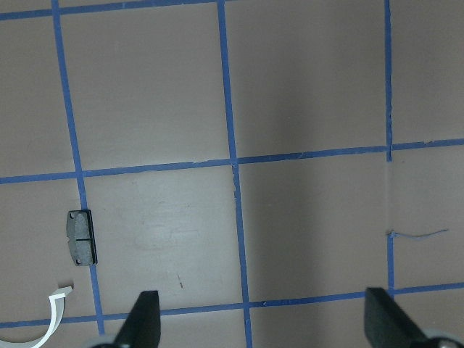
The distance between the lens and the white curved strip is 528 millimeters.
